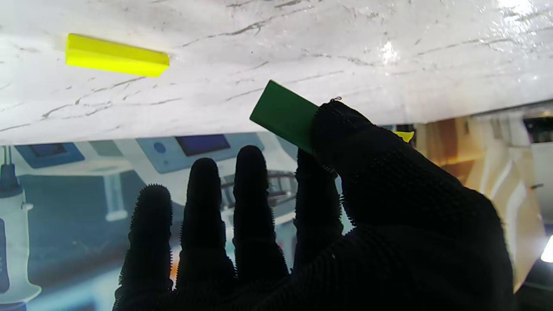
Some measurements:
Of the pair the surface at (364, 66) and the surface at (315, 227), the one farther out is the surface at (364, 66).
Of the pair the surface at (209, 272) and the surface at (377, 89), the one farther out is the surface at (377, 89).
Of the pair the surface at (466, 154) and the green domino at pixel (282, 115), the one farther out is the surface at (466, 154).
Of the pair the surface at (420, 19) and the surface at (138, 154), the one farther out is the surface at (138, 154).
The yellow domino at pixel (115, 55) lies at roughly 0.112 metres from the camera.
